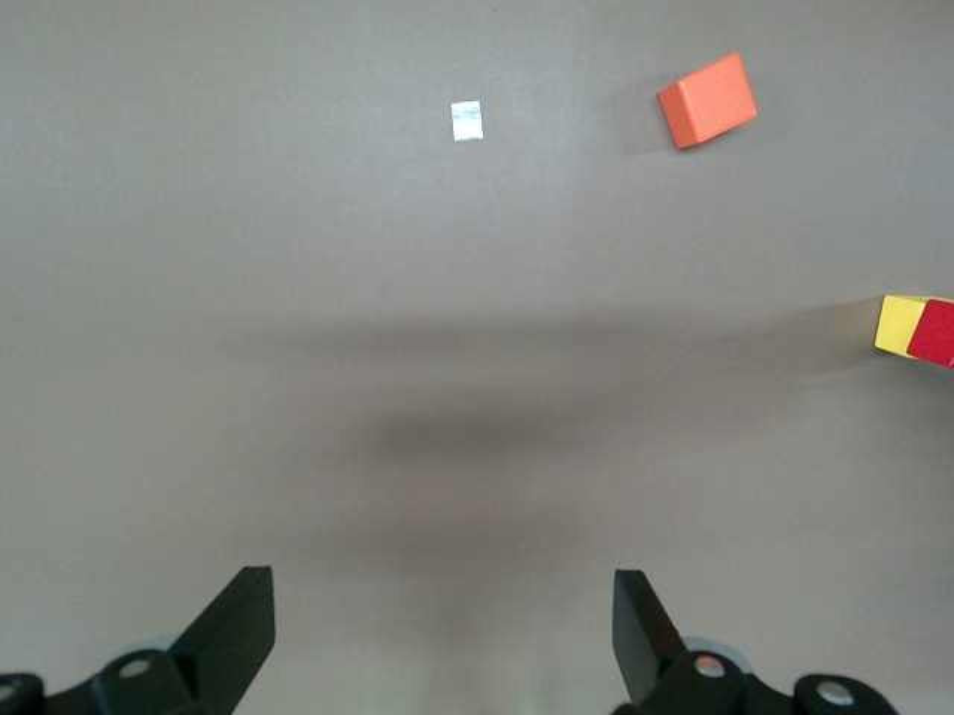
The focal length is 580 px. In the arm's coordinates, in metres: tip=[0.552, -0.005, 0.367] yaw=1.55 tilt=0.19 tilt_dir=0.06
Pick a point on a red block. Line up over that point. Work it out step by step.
Red block: pixel (704, 105)
Spot straight below the gripper: (463, 316)
Error right in the image: about 0.194 m
Error up in the image: about 0.174 m
Image right, in the arm's axes = (cos(yaw), sin(yaw)) = (cos(1.55), sin(1.55)) = (0.021, 1.000)
Image up, in the arm's axes = (-sin(yaw), cos(yaw)) = (-1.000, 0.021)
Move = error right * image right + error up * image up = 0.194 * (0.021, 1.000) + 0.174 * (-1.000, 0.021) = (-0.170, 0.198) m
New position = tip + move = (0.552, -0.005) + (-0.170, 0.198) = (0.382, 0.193) m
Length of the move = sqrt((-0.170)^2 + 0.198^2) = 0.261 m
Lined up before moving (within 0.02 m)? 0.261 >= 0.02, so no
